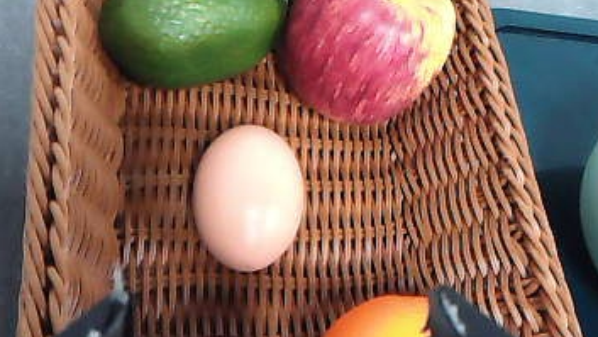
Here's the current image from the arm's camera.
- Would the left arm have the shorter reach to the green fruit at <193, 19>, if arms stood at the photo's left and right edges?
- Yes.
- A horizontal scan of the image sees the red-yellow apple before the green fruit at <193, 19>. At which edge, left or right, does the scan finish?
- Left.
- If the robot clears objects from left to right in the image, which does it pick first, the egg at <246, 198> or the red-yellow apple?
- The egg.
